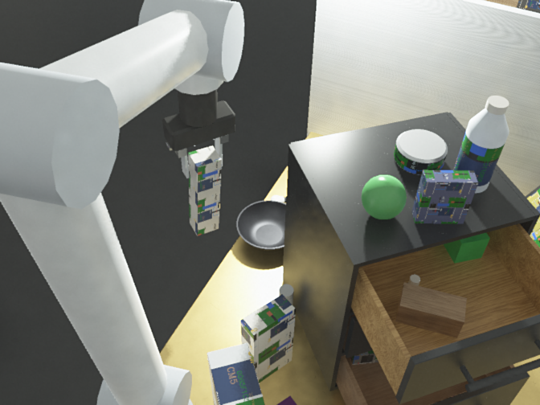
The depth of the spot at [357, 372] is 1090 millimetres.
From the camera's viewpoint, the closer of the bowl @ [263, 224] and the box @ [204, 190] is the box.
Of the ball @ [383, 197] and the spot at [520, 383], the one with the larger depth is the spot at [520, 383].
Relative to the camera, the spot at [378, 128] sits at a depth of 1015 millimetres.
